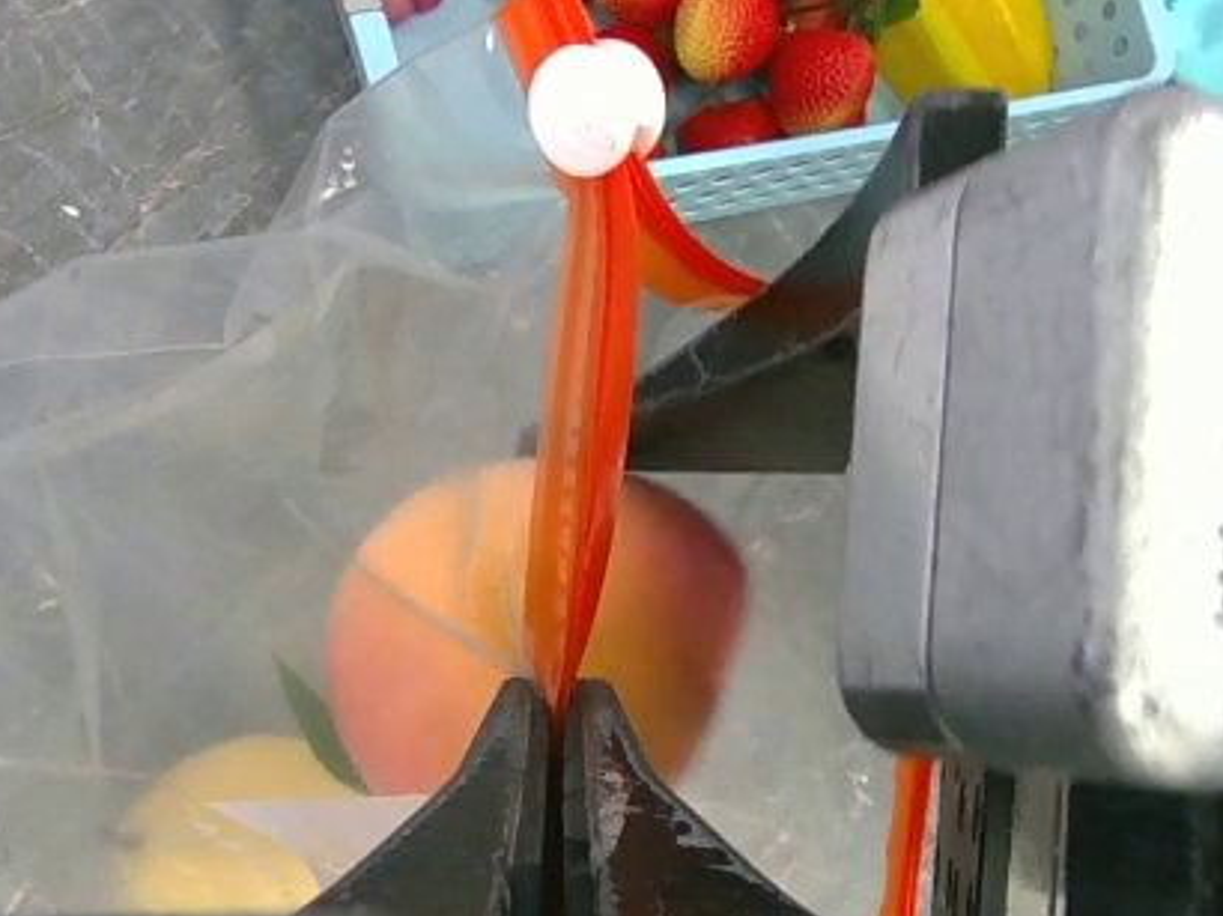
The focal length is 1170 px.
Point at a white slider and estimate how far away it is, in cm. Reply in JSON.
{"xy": [595, 105], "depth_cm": 14.8}
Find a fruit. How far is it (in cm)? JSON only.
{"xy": [726, 22], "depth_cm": 39.2}
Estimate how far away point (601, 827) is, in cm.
9.4
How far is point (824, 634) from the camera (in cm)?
45.2
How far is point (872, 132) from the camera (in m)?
0.39
